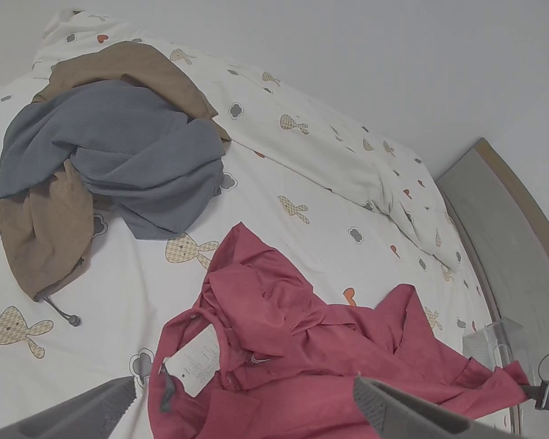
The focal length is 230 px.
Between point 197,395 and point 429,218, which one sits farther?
point 429,218

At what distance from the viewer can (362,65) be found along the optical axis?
0.873 metres

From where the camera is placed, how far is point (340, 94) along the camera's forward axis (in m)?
0.957

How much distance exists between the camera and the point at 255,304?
0.261m

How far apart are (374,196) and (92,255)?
67.9 centimetres

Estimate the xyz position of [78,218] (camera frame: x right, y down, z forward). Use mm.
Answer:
(-244, -13, 234)

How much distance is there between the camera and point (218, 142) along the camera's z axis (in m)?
0.366

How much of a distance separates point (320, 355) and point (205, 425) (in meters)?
0.186

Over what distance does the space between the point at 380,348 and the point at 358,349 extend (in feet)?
0.178

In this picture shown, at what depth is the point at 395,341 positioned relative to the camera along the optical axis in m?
0.382

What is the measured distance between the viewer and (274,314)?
0.855ft

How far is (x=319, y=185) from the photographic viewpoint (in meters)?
0.633

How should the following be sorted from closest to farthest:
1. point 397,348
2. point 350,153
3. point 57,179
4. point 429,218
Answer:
point 57,179, point 397,348, point 350,153, point 429,218

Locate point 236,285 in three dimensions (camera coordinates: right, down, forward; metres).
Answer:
(-0.045, 0.079, 0.269)

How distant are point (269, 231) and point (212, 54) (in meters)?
0.822

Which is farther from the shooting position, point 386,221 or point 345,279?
point 386,221

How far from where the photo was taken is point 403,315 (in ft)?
1.400

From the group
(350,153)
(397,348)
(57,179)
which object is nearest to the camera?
(57,179)

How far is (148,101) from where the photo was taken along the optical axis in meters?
0.298

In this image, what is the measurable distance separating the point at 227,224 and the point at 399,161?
3.092ft

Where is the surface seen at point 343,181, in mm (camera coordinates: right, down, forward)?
(189, -106, 645)

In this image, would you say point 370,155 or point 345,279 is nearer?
point 345,279

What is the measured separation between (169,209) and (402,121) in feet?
3.799
